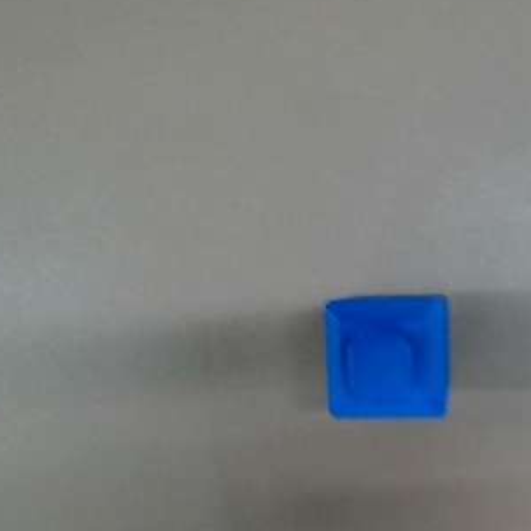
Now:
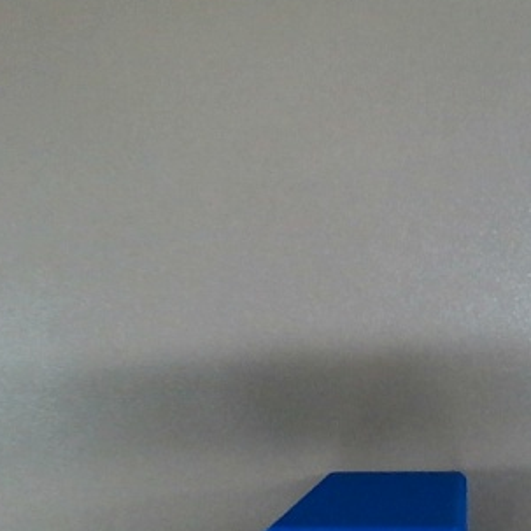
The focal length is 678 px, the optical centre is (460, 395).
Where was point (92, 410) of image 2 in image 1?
[191, 256]
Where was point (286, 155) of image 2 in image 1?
[321, 74]
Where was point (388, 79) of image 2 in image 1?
[390, 20]
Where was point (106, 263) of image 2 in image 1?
[197, 152]
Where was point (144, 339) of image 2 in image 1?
[226, 205]
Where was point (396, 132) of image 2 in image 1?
[397, 58]
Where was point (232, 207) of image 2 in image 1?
[284, 112]
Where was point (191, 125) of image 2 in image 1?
[254, 53]
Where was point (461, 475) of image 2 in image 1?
[444, 296]
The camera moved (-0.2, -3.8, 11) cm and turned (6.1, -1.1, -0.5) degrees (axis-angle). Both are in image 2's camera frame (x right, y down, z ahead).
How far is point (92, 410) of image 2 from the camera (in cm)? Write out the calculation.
In image 1: (191, 256)
Lens distortion: small
Corrected for the turn = (191, 256) rotated by (-6.1, 1.1, 0.5) degrees = (211, 328)
Shift in x = 211 - 92 = 119 px
Pixels from centre = 211 - 460 = -249 px
Depth = (focal length * move right - pixels from centre * move ahead) / shift = (678 * (-0.2) - (-249) * 11) / 119 = (-135.6 - (-2739)) / 119 = 2603.4 / 119 = 21.9 cm
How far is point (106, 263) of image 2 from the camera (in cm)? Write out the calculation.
In image 1: (197, 152)
Lens distortion: small
Corrected for the turn = (197, 152) rotated by (-6.1, 1.1, 0.5) degrees = (222, 230)
Shift in x = 222 - 106 = 116 px
Pixels from centre = 222 - 460 = -238 px
Depth = (focal length * move right - pixels from centre * move ahead) / shift = (678 * (-0.2) - (-238) * 11) / 116 = (-135.6 - (-2618)) / 116 = 2482.4 / 116 = 21.4 cm
